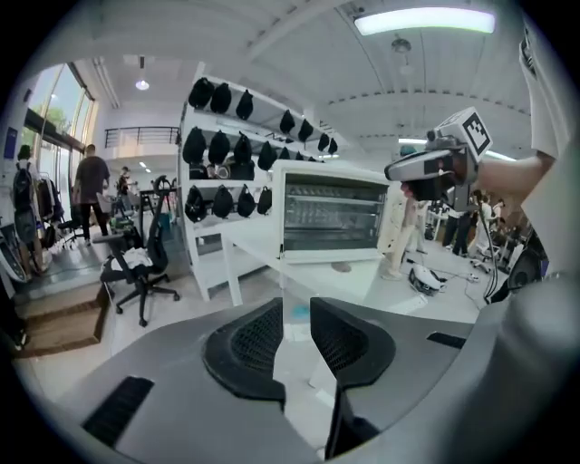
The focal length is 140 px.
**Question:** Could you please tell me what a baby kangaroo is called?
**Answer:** A joey

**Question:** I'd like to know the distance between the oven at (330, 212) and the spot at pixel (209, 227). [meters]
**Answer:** About 0.980 m apart.

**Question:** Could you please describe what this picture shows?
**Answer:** A fisheye view from a gripper shows a bright, busy workshop with a white oven on a white table, shelves of black bags, an office chair and several people in the background.

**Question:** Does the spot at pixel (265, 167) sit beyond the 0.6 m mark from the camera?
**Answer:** Yep

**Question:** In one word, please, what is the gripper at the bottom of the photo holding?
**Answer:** Nothing

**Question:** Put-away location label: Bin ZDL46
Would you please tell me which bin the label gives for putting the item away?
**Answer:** The label gives bin ZDL46.

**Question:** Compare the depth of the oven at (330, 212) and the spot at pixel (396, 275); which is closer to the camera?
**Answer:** It's the oven at (330, 212).

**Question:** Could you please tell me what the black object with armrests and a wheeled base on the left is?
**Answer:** An office chair

